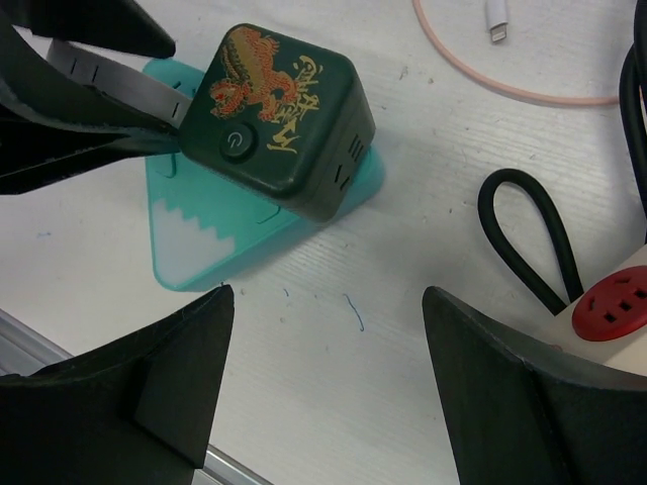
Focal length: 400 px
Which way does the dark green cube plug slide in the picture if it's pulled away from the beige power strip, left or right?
left
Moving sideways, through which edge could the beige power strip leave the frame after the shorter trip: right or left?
right
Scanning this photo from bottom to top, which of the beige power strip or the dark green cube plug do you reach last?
the dark green cube plug
